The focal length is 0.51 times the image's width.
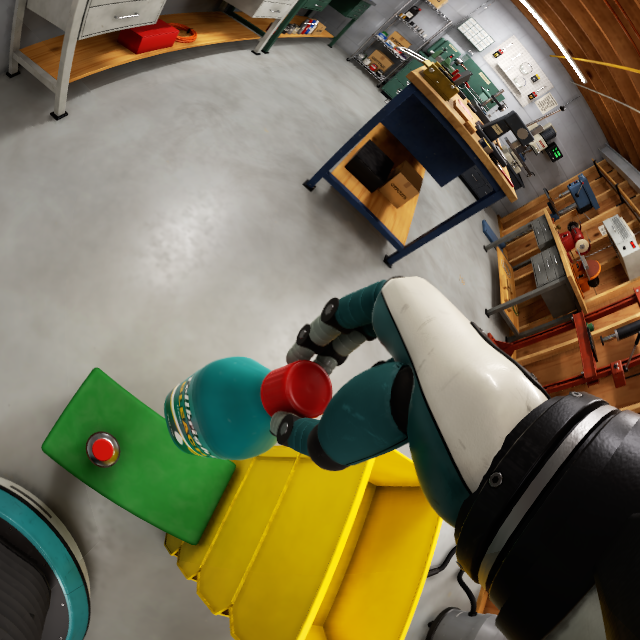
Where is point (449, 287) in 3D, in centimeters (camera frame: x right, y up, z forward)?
(103.1, 25.9, 243.4)

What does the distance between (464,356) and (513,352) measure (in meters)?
3.360

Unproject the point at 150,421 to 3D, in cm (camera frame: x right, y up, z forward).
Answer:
(-38.4, -23.0, 64.2)

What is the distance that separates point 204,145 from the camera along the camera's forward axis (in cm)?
142.7

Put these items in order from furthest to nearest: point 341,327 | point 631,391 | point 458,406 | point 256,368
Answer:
point 631,391, point 256,368, point 341,327, point 458,406

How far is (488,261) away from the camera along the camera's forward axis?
335.5 centimetres

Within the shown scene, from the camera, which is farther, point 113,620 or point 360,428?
point 113,620

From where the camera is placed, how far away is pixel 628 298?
1.718 metres

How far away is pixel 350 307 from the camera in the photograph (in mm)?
161

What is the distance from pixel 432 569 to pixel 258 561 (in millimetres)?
1493

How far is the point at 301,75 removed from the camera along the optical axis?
7.815ft

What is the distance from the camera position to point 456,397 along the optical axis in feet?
0.249

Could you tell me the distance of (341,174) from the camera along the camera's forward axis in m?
1.763

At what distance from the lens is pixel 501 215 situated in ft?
15.070

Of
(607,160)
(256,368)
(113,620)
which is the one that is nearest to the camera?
(256,368)

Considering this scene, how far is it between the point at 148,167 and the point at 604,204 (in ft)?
15.337

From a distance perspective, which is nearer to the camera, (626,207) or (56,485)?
(56,485)

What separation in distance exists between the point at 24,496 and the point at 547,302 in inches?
136.33

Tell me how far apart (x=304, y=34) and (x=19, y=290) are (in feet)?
11.843

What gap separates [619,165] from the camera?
8.465 ft

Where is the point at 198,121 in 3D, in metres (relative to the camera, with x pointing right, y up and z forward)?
(-0.664, 1.084, 1.457)

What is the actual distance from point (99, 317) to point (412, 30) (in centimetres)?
488.1
